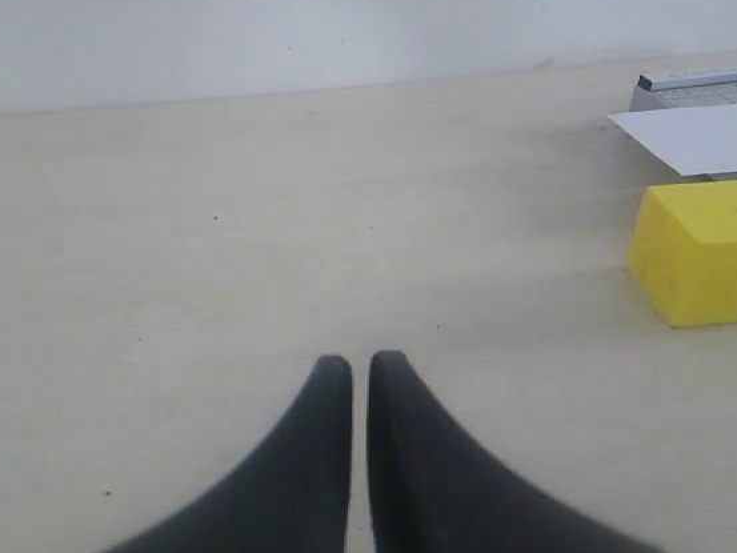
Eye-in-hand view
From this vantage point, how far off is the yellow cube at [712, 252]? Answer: 34.7 centimetres.
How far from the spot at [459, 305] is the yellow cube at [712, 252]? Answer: 13.7 centimetres.
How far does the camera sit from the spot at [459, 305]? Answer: 39.4 centimetres.
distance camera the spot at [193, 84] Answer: 64.3 centimetres.
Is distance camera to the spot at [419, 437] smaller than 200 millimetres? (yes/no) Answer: Yes.
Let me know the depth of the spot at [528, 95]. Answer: 65.3 centimetres.
